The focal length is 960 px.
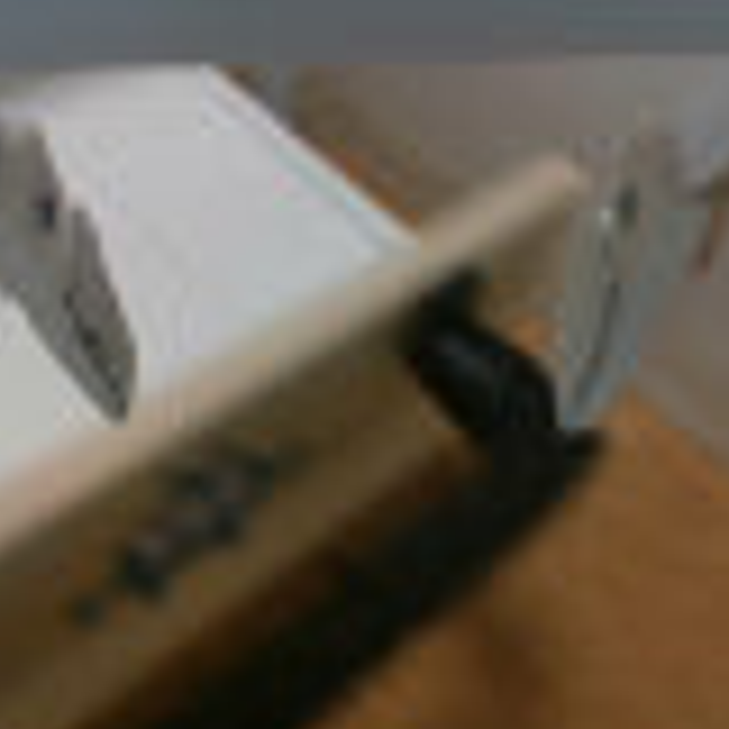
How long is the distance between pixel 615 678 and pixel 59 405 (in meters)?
0.28

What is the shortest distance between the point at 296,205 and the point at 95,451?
294mm

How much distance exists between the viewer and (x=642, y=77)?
16.82 inches

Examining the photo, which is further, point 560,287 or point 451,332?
point 560,287

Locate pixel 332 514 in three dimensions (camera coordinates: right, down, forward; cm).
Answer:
(-1.3, 6.4, 40.5)

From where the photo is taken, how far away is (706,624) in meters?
0.44

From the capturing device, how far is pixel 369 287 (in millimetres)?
287

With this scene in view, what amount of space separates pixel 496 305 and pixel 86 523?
0.539ft

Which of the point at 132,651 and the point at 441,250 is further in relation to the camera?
the point at 132,651

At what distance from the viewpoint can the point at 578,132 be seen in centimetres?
47.3

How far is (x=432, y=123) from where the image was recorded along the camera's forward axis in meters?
0.56

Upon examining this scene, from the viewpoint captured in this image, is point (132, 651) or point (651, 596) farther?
point (651, 596)

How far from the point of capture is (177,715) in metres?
0.25

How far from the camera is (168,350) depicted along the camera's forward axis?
0.46 metres

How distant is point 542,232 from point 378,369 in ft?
0.24

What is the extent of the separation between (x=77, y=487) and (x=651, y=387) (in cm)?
34.1

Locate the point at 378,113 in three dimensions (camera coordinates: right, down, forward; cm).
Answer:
(0.8, -15.5, 59.5)

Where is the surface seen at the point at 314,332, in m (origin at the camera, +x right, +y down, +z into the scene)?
(-0.015, -0.009, 0.278)

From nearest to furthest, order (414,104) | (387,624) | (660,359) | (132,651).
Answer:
(387,624) < (132,651) < (660,359) < (414,104)

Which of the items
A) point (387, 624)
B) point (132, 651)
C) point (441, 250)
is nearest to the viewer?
point (387, 624)

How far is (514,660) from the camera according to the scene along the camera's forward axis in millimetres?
415

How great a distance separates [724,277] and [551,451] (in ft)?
0.67

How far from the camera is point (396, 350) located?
31.6 centimetres
